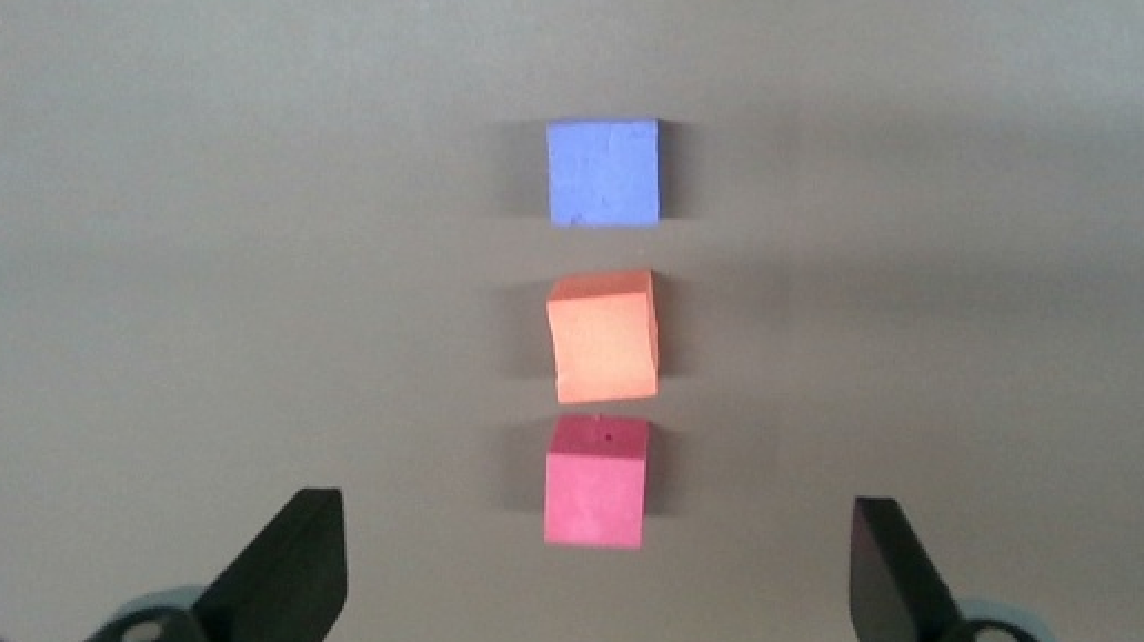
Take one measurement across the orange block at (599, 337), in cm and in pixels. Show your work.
Physical size: about 6.0 cm
Endpoints: (554, 341), (656, 332)
Size in the image = sqrt((656 - 554)^2 + (341 - 332)^2) = 102 px
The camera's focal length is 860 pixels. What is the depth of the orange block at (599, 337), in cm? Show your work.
Depth = focal length * physical size / size in the image = 860 * 6.0 / 102 = 50.6 cm
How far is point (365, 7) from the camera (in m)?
0.53
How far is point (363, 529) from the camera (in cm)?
59.5
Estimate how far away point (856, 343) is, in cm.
56.4
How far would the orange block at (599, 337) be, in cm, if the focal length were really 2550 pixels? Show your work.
Depth = focal length * physical size / size in the image = 2550 * 6.0 / 102 = 150.0 cm
